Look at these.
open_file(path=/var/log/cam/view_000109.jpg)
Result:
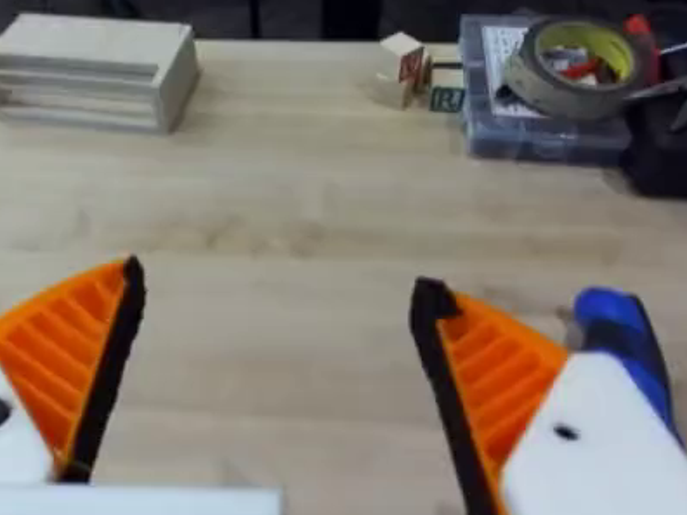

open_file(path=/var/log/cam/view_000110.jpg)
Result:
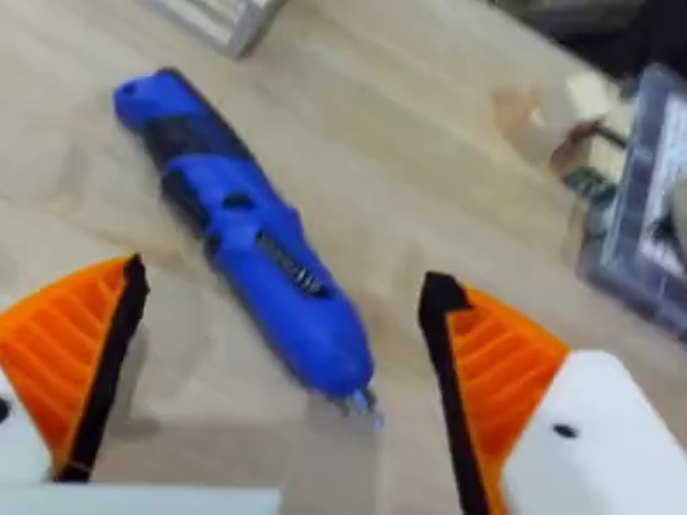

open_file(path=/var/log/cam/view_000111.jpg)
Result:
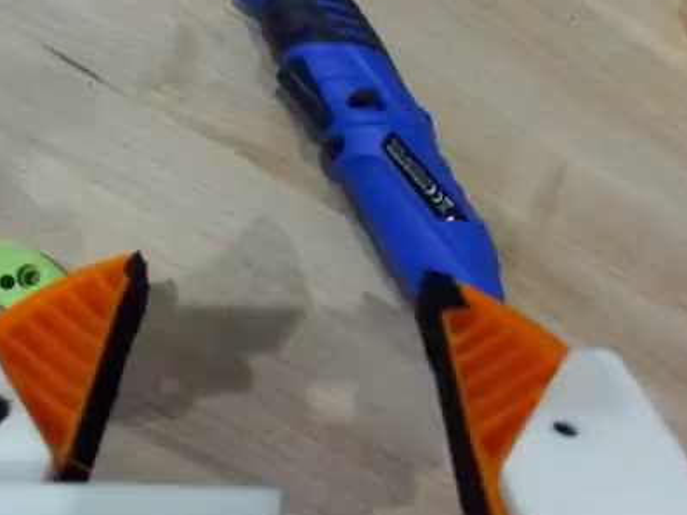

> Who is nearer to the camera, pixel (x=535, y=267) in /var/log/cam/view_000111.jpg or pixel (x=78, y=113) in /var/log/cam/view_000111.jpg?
Pixel (x=78, y=113) in /var/log/cam/view_000111.jpg
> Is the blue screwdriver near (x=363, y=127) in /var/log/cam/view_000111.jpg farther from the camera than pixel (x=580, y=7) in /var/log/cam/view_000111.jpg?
No
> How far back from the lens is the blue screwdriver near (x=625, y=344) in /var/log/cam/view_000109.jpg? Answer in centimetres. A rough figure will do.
42 cm
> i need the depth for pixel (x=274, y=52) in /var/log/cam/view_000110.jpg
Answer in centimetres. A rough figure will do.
41 cm
